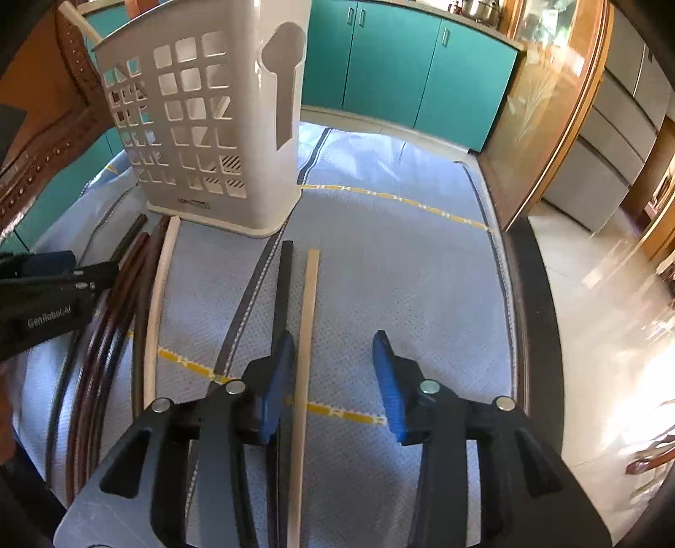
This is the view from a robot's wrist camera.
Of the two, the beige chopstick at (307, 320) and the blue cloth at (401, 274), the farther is the blue cloth.
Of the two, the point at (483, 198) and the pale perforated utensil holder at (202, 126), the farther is the point at (483, 198).
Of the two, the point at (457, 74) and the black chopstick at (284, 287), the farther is the point at (457, 74).
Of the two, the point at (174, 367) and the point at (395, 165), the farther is the point at (395, 165).
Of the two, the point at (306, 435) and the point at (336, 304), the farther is the point at (336, 304).
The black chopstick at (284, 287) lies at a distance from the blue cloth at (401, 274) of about 7.1 cm.
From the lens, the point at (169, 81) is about 8.6 cm away.
